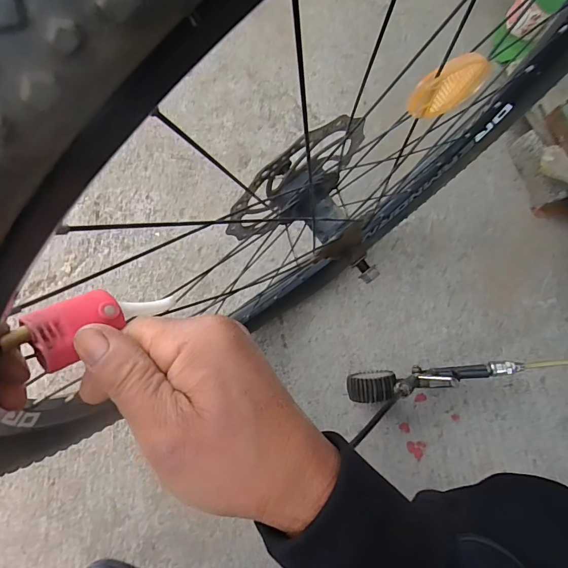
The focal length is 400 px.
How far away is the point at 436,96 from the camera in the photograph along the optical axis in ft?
0.749

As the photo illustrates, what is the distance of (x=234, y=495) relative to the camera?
0.538 feet

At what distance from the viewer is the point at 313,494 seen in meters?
0.171

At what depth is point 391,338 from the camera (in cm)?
65.7

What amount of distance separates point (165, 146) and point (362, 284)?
41.2 centimetres

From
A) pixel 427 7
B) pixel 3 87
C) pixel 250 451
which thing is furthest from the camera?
pixel 427 7

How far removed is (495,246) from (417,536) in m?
0.589

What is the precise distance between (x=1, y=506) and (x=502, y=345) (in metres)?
0.813

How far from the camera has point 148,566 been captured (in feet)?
1.933

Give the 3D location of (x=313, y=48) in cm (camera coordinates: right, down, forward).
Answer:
(5.3, -42.4, 72.2)

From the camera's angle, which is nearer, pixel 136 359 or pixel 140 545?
pixel 136 359

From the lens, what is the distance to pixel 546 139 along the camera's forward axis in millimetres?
626

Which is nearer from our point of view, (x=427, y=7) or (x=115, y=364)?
(x=115, y=364)

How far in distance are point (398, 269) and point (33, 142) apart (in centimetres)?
65.0

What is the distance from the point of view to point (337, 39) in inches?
28.34

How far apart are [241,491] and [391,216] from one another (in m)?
0.503

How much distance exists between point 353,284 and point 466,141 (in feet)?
0.880

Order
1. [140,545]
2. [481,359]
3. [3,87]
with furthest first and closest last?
[481,359] > [140,545] > [3,87]

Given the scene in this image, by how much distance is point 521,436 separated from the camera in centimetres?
63.6

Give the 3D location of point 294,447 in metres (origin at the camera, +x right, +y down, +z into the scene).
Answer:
(0.005, 0.071, 0.175)

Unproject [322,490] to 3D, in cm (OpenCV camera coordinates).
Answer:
(1.7, 8.9, 17.3)

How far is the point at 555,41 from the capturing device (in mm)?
365

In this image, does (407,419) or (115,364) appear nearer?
(115,364)
